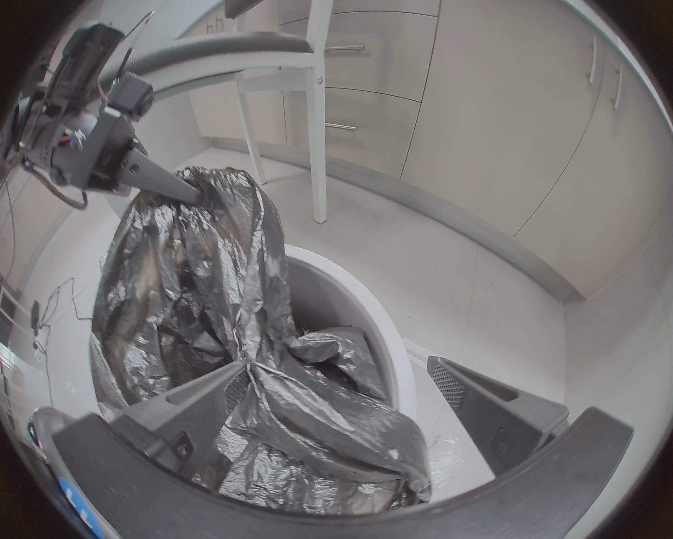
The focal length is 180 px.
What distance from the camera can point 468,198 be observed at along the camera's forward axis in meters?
0.41

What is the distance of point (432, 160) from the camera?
40.2cm

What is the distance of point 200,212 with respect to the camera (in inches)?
4.72

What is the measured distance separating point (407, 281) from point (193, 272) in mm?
425

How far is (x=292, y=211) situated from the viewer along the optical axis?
0.56 meters

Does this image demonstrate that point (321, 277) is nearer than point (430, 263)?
Yes

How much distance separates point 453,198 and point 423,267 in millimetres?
218

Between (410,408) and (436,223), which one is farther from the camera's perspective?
(436,223)

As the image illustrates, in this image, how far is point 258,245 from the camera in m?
0.11

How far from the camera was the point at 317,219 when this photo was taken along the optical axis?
51.9 cm

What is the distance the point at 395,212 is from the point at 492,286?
38.4cm

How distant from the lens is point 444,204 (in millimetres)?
513

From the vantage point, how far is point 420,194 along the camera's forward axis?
0.54m

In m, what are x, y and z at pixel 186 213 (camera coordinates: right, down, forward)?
(-0.120, -0.045, 0.116)

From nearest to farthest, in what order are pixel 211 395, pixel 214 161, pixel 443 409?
pixel 211 395 < pixel 443 409 < pixel 214 161

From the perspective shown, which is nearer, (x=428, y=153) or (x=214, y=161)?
(x=428, y=153)

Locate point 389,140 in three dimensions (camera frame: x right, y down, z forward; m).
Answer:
(0.147, -0.355, 0.426)

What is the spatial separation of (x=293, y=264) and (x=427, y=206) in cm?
57.4

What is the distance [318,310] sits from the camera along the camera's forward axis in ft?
0.61

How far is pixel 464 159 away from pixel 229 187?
1.666 ft

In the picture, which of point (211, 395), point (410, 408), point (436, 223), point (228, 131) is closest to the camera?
point (211, 395)

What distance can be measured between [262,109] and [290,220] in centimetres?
49.3

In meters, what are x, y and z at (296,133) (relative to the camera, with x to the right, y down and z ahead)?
(-0.143, -0.490, 0.553)
